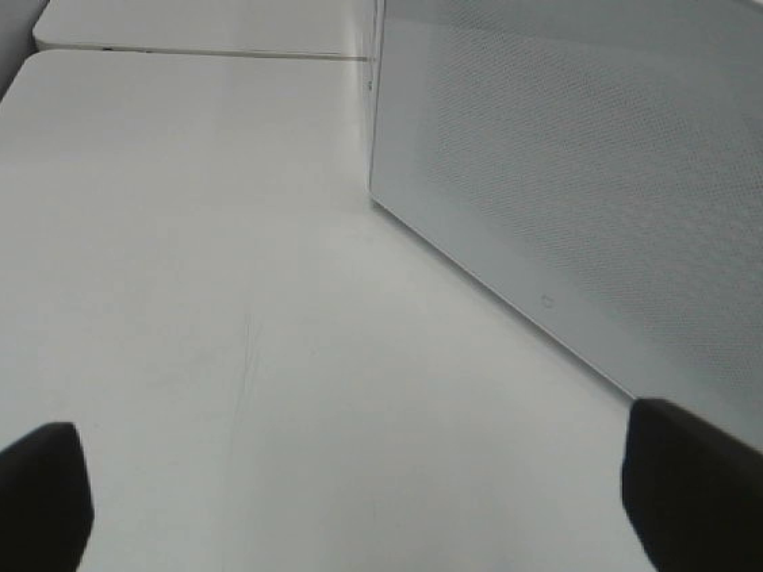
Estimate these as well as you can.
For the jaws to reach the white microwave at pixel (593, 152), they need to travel 13.0 cm right, 1.6 cm up and 26.3 cm forward.
